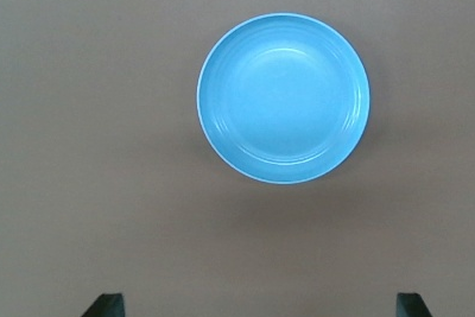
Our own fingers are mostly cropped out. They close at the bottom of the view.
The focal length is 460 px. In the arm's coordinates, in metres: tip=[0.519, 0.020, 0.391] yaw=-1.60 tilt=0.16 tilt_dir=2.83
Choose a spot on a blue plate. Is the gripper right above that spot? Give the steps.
Blue plate: pixel (283, 86)
Where the gripper would land: (296, 102)
Gap right in the image ~ -0.016 m
Gap up in the image ~ 0.019 m
Image right, in the arm's axes = (cos(yaw), sin(yaw)) = (cos(-1.60), sin(-1.60)) = (-0.029, -1.000)
Image up, in the arm's axes = (-sin(yaw), cos(yaw)) = (1.000, -0.029)
Move = gap right * image right + gap up * image up = -0.016 * (-0.029, -1.000) + 0.019 * (1.000, -0.029) = (0.019, 0.015) m
New position = tip + move = (0.519, 0.020) + (0.019, 0.015) = (0.538, 0.035) m
Distance to move = sqrt(0.019**2 + 0.015**2) = 0.024 m
Lined up (within 0.02 m)? 0.024 >= 0.02, so no
